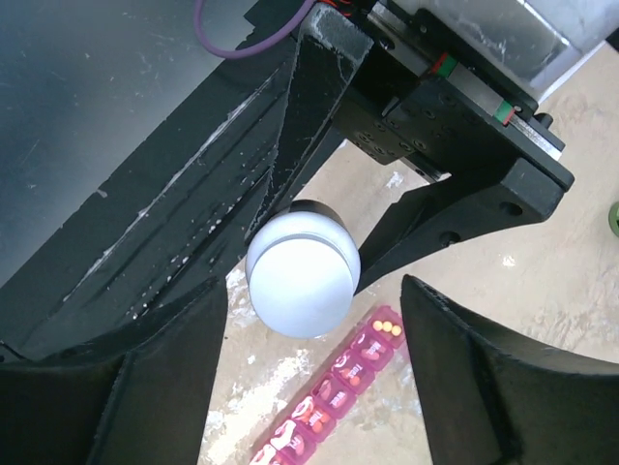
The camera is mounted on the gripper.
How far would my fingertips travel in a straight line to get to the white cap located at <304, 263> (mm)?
14 millimeters
